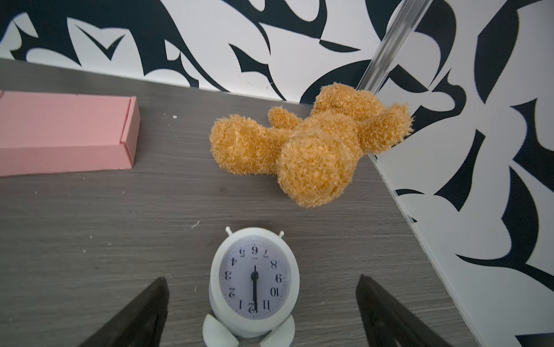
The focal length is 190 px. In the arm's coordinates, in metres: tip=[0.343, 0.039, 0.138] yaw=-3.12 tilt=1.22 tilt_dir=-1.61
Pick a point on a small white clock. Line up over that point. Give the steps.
Small white clock: at (254, 285)
Going straight down, the gripper lands at: (245, 319)
Error right in the picture ≈ 0.008 m
Error up in the picture ≈ 0.026 m
Picture right, in the arm's axes = (cos(yaw), sin(yaw)) = (cos(-3.12), sin(-3.12)) = (-1.000, -0.022)
Picture up, in the arm's axes = (-sin(yaw), cos(yaw)) = (0.022, -1.000)
Move = error right · picture right + error up · picture up = 0.008 · (-1.000, -0.022) + 0.026 · (0.022, -1.000) = (-0.007, -0.026) m
Goal = tip + move = (0.343, 0.039) + (-0.007, -0.026) = (0.336, 0.013) m
Distance to move = √((-0.007)² + (-0.026)²) = 0.027 m
Lined up to begin with (within 0.02 m)? 0.027 ≥ 0.02, so no
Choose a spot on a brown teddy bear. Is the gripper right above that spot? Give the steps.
Brown teddy bear: at (312, 143)
Going straight down, the gripper lands at: (245, 319)
Error right in the picture ≈ 0.042 m
Error up in the picture ≈ 0.102 m
Picture right, in the arm's axes = (cos(yaw), sin(yaw)) = (cos(-3.12), sin(-3.12)) = (-1.000, -0.022)
Picture up, in the arm's axes = (-sin(yaw), cos(yaw)) = (0.022, -1.000)
Move = error right · picture right + error up · picture up = 0.042 · (-1.000, -0.022) + 0.102 · (0.022, -1.000) = (-0.040, -0.103) m
Goal = tip + move = (0.343, 0.039) + (-0.040, -0.103) = (0.303, -0.064) m
Distance to move = √((-0.040)² + (-0.103)²) = 0.110 m
Lined up (within 0.02 m)? 0.110 ≥ 0.02, so no
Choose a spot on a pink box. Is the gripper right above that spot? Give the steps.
Pink box: at (64, 133)
Going straight down, the gripper lands at: (245, 319)
Error right in the picture ≈ -0.235 m
Error up in the picture ≈ 0.173 m
Picture right, in the arm's axes = (cos(yaw), sin(yaw)) = (cos(-3.12), sin(-3.12)) = (-1.000, -0.022)
Picture up, in the arm's axes = (-sin(yaw), cos(yaw)) = (0.022, -1.000)
Move = error right · picture right + error up · picture up = -0.235 · (-1.000, -0.022) + 0.173 · (0.022, -1.000) = (0.239, -0.168) m
Goal = tip + move = (0.343, 0.039) + (0.239, -0.168) = (0.582, -0.129) m
Distance to move = √(0.239² + (-0.168)²) = 0.292 m
Lined up (within 0.02 m)? 0.292 ≥ 0.02, so no
